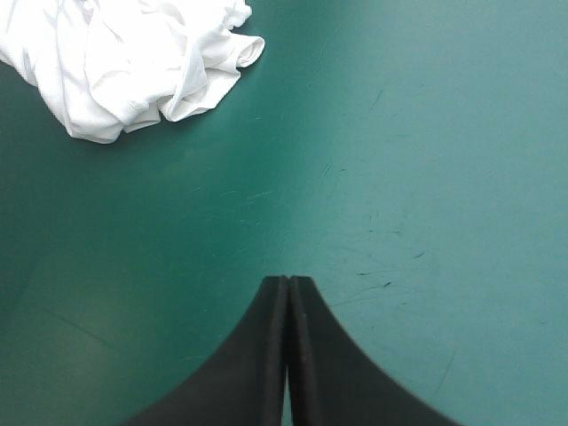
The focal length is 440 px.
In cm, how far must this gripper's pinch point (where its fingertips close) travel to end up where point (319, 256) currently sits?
21.2

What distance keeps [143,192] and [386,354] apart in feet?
0.768

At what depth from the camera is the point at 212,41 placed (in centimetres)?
37.5

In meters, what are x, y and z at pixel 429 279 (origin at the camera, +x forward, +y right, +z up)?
(0.317, 0.105, -0.062)

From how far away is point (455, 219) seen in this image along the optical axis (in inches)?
13.10

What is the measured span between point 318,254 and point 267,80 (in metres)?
0.176

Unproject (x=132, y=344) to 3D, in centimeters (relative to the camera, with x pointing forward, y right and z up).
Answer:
(33.0, -11.3, -11.4)

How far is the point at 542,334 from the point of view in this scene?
29.2 centimetres

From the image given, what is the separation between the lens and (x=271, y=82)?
0.409 metres

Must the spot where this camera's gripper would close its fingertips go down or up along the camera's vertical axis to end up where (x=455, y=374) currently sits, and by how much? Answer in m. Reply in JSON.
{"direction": "down", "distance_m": 0.087}

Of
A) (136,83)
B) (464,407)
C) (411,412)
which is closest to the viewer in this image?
(411,412)

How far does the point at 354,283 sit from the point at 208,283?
11.1 cm

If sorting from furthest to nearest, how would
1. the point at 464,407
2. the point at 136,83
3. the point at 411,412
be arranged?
the point at 136,83
the point at 464,407
the point at 411,412

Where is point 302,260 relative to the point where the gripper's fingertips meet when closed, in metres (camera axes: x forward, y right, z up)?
(0.211, 0.013, -0.020)

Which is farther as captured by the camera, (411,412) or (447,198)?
(447,198)

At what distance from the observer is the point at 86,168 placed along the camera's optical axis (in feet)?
1.302

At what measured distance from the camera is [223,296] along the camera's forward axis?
332 millimetres

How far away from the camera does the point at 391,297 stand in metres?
0.315

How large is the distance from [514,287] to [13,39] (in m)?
0.487

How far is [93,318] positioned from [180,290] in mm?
70

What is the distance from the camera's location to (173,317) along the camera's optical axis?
0.332 m

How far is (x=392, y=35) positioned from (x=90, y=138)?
287 mm

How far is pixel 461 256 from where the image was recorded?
0.321 metres

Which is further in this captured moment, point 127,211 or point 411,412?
point 127,211

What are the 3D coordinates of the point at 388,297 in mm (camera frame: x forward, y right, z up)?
(315, 75, -76)

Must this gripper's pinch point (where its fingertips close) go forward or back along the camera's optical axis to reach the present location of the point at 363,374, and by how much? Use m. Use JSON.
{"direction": "back", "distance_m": 0.048}

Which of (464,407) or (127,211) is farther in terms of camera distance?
(127,211)
